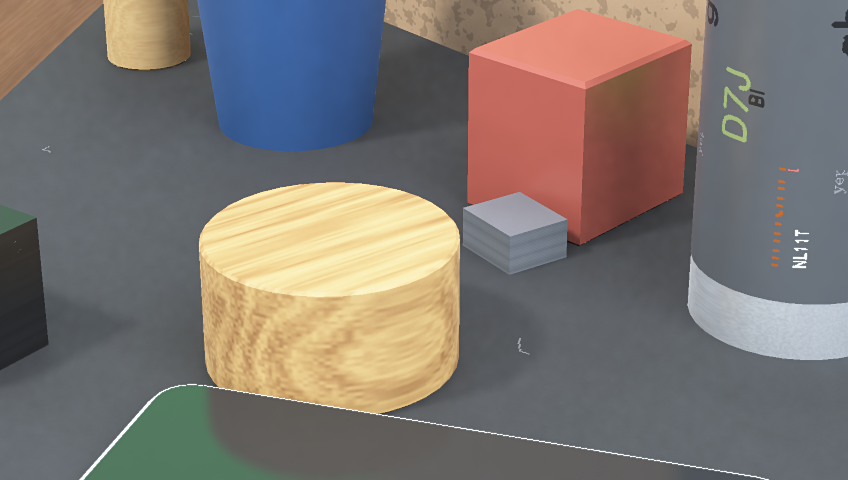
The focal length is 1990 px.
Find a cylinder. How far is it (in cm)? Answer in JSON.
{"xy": [332, 296], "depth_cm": 43.7}
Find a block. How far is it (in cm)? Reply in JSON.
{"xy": [580, 119], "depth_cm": 51.6}
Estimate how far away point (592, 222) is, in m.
0.532
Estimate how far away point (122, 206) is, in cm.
55.6
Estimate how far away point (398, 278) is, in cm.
44.3
